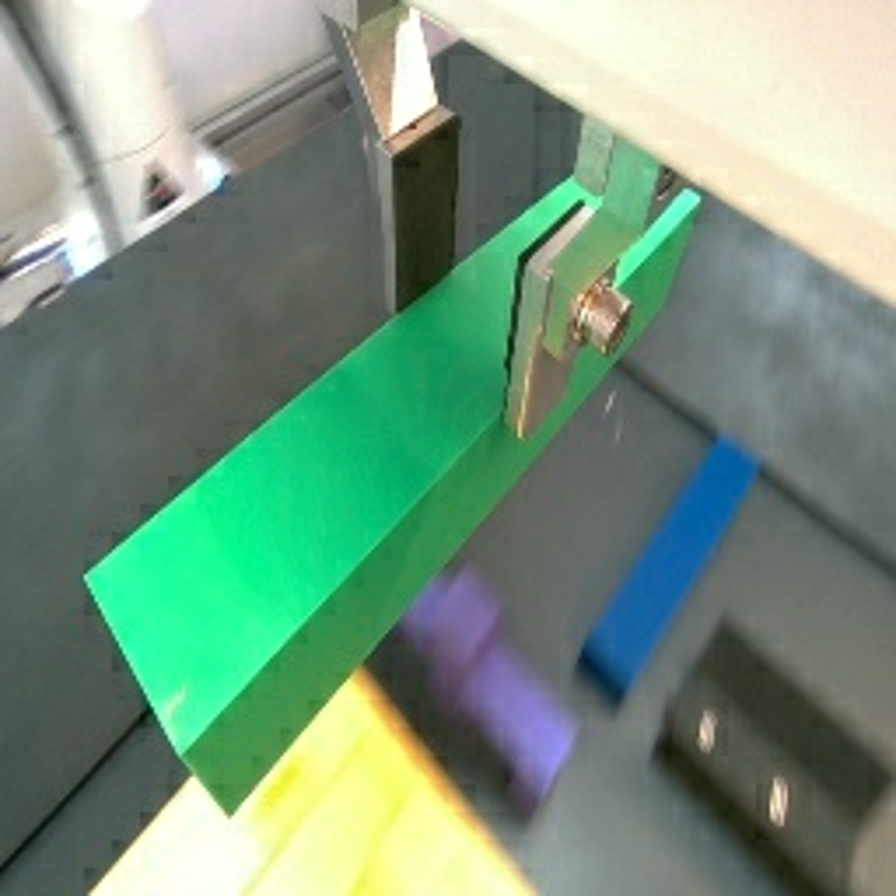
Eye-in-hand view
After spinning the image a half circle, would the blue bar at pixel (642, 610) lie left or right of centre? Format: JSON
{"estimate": "left"}
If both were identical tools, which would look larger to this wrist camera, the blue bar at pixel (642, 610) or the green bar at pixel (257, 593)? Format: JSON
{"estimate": "the green bar"}
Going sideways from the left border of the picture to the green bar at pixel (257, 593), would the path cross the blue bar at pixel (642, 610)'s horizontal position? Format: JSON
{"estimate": "no"}
